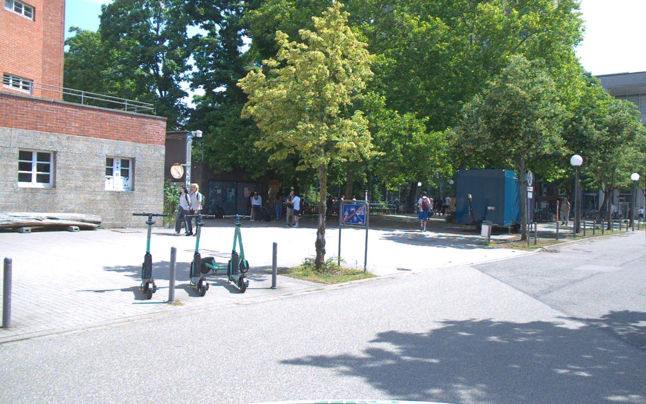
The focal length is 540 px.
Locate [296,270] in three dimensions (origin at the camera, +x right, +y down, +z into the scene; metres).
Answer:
(-0.71, 1.53, 12.19)

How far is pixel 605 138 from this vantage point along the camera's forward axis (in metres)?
27.3

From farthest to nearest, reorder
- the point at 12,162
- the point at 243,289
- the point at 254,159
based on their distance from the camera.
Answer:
the point at 254,159, the point at 12,162, the point at 243,289

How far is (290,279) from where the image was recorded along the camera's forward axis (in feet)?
36.2

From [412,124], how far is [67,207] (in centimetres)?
1704

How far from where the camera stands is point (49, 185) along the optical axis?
18.2m

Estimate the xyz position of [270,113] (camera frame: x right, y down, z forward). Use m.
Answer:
(-1.21, -1.70, 11.43)

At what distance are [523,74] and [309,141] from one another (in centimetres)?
1594

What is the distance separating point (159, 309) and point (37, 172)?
41.4 ft

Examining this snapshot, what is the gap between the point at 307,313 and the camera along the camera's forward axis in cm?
787

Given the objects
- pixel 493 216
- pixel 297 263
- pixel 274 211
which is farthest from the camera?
pixel 274 211

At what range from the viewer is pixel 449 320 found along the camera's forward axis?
7.53 m

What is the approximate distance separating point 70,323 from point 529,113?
19.5 meters

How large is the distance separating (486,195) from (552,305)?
18.1 metres

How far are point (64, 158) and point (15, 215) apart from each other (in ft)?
8.36

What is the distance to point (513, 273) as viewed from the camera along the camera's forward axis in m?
13.3

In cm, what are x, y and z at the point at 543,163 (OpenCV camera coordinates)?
(1309, -201, 3297)

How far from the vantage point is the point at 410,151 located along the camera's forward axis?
27.0 meters

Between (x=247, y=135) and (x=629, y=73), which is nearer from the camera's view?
(x=247, y=135)

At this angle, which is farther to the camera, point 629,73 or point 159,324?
point 629,73

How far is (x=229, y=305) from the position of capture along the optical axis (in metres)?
8.35

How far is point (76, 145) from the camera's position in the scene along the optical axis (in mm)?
18706

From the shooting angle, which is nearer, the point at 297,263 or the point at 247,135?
the point at 297,263
